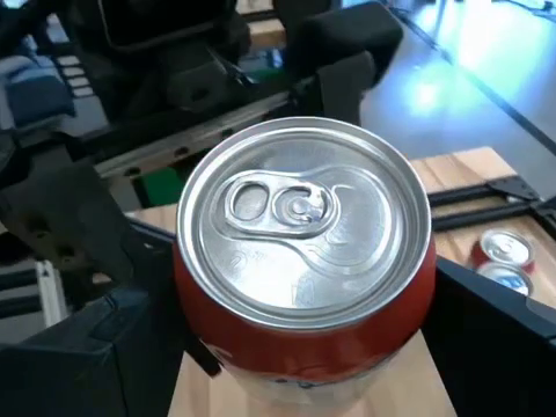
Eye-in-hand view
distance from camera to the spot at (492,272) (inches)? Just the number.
15.5

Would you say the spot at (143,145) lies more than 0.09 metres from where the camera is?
yes

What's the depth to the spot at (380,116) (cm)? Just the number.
240.1

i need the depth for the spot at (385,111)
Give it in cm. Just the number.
243.1

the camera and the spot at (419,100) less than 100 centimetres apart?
no

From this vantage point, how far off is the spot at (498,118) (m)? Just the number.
2.239

